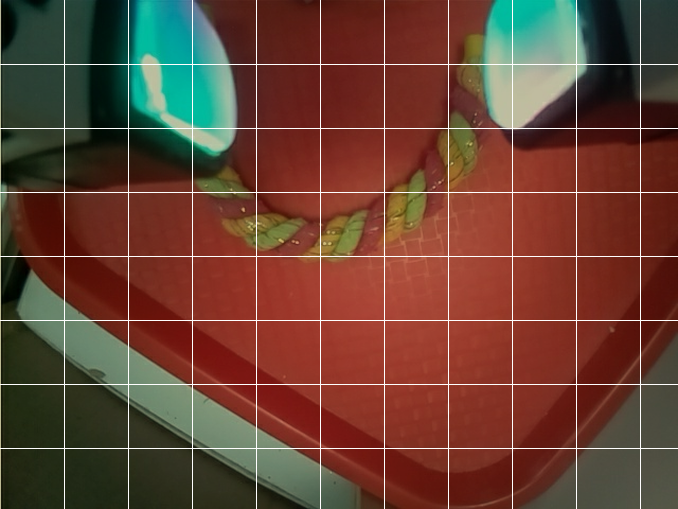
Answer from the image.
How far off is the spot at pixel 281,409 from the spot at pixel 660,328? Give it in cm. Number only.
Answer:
17.4
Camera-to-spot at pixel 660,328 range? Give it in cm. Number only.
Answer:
14.3
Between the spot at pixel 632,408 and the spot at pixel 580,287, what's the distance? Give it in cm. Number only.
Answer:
5.8
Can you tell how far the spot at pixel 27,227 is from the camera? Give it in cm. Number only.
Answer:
14.4
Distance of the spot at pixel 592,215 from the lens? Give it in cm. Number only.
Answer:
15.2
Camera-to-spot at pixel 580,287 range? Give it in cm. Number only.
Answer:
15.7
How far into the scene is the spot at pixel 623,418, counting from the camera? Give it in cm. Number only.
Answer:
14.3
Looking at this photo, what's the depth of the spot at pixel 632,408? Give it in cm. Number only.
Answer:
14.2
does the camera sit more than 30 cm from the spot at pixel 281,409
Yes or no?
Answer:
no
